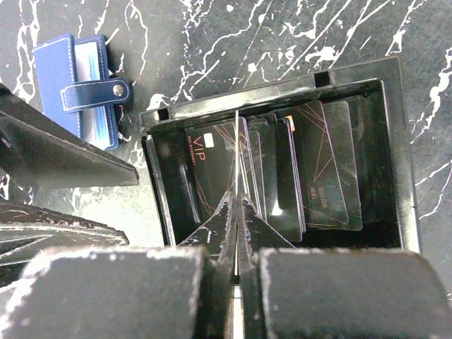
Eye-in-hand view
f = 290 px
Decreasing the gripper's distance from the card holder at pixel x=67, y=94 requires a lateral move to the left.
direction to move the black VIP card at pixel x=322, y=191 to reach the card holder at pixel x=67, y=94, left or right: left
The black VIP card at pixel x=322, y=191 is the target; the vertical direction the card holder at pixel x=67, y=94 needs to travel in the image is down.
